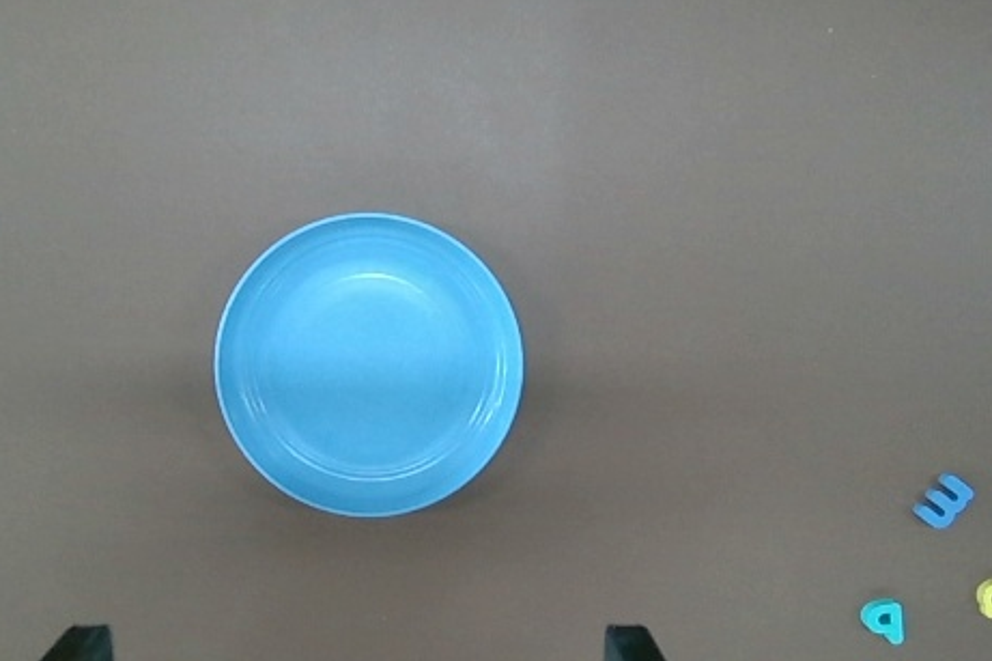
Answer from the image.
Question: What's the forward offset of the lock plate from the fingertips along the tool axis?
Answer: This photo doesn't show any lock plate.

